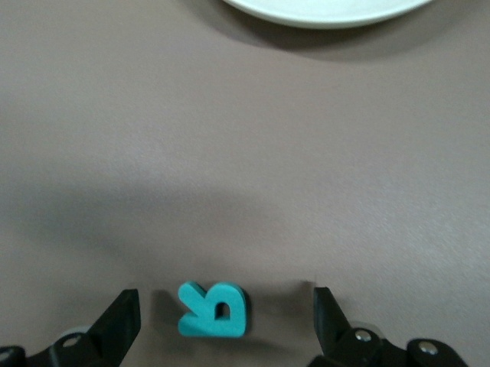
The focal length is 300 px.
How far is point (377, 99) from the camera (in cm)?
16.3
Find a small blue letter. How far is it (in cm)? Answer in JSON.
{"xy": [204, 321], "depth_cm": 15.0}
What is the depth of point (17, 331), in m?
0.164
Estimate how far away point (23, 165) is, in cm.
17.6
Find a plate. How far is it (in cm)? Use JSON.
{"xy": [320, 14], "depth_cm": 15.0}
